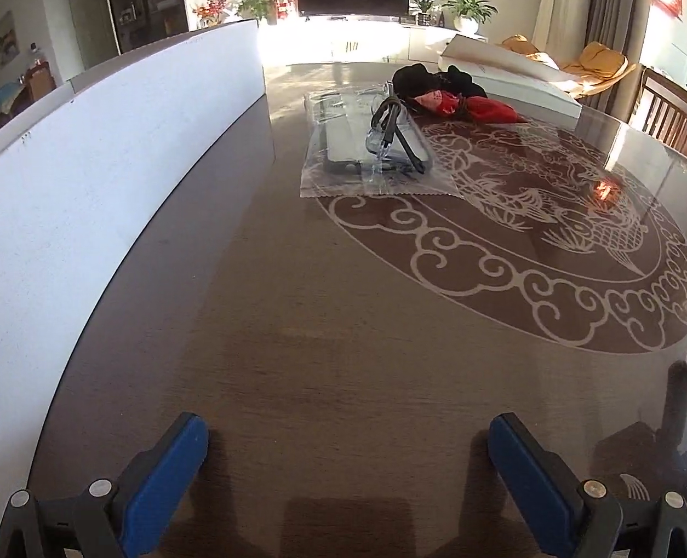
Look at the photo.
1. Which one is farther, camera-wise: the point at (244, 50) or the point at (337, 241)?
the point at (244, 50)
2. Does the point at (373, 95) or the point at (269, 523) sit farther from the camera?
the point at (373, 95)
3. Give the depth of the point at (402, 321) relative to the camera.
14 cm
4. The point at (544, 432) — depth?
10 cm
5. Camera-to-point at (109, 322) range?
14 cm
